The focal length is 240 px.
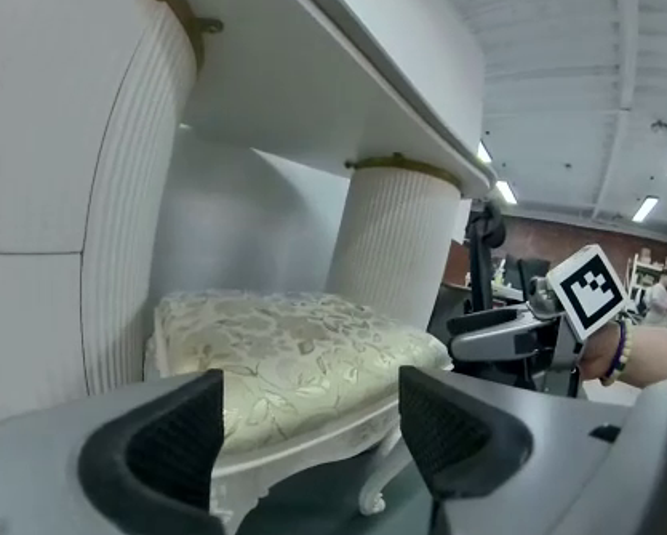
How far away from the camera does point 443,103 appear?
50.78 inches

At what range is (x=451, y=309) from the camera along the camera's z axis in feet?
4.171

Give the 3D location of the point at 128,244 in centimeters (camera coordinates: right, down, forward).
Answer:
(-20.0, -2.0, 18.9)

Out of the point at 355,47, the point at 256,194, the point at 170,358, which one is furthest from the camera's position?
the point at 256,194

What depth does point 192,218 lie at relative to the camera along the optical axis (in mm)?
580

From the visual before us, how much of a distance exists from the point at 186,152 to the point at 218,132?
0.105 m

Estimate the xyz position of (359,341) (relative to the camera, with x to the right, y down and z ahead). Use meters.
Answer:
(0.027, 0.079, 0.251)

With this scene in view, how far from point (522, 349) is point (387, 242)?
1.078 ft

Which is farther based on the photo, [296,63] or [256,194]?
[256,194]

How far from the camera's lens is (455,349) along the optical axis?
0.704ft

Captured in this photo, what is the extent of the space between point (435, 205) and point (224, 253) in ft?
1.884

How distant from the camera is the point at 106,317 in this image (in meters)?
0.167

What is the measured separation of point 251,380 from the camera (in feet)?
0.488

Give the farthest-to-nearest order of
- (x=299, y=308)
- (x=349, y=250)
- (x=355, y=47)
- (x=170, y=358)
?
(x=349, y=250)
(x=299, y=308)
(x=355, y=47)
(x=170, y=358)

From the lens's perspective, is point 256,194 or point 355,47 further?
point 256,194

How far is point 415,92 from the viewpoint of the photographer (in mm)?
263

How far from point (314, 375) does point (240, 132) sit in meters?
0.545

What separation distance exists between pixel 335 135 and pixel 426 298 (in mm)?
395

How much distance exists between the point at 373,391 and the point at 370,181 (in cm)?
42.8

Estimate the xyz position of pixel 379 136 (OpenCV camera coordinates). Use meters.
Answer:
(0.086, -0.231, 0.393)

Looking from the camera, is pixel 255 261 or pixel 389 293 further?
pixel 255 261

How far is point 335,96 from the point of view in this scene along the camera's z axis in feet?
0.959

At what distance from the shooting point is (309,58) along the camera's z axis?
216mm
